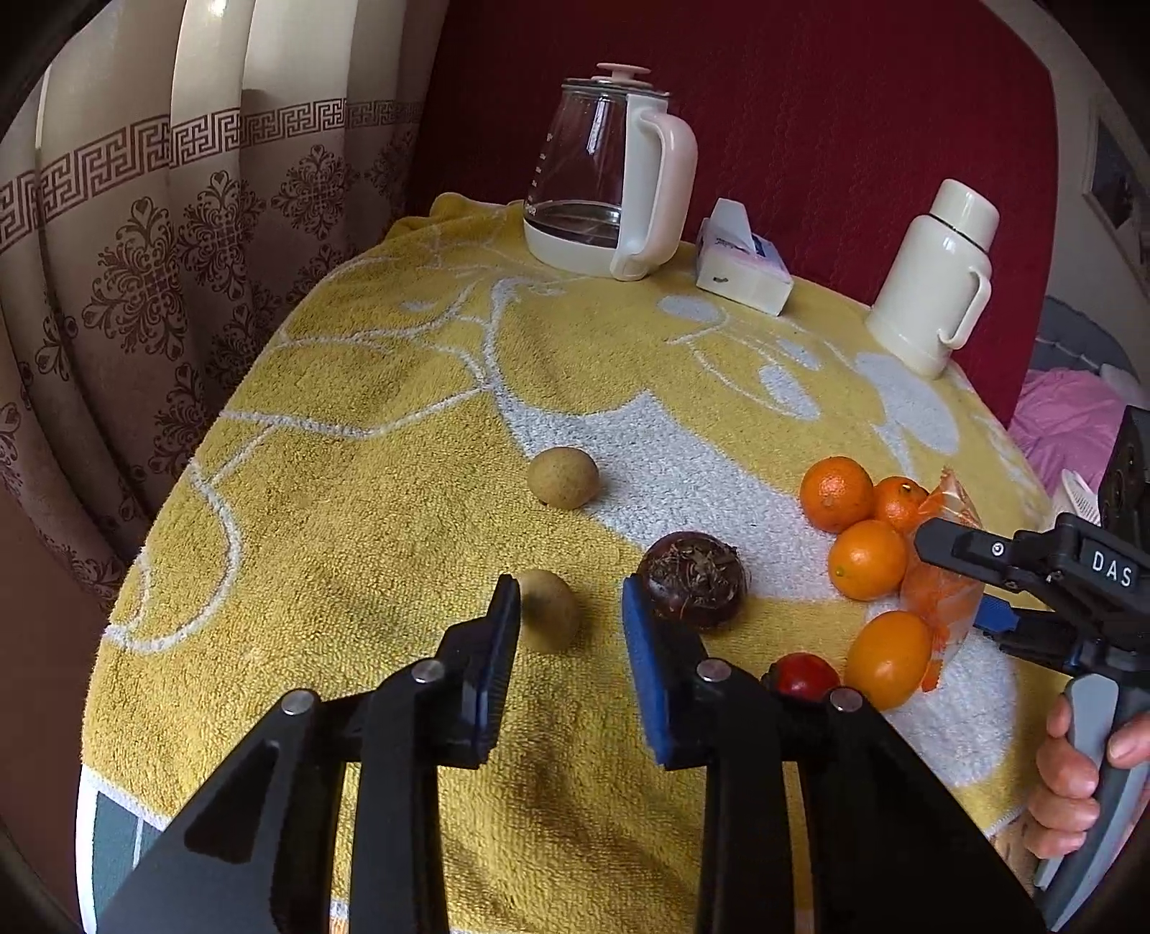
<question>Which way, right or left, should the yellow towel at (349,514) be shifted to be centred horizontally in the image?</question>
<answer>right</answer>
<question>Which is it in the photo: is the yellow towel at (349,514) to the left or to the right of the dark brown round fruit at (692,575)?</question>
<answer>left</answer>
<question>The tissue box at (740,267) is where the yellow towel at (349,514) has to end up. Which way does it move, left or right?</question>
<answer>right</answer>
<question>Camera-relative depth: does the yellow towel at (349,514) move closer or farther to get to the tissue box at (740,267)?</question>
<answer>farther</answer>
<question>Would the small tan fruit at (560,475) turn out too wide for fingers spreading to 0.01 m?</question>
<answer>yes</answer>
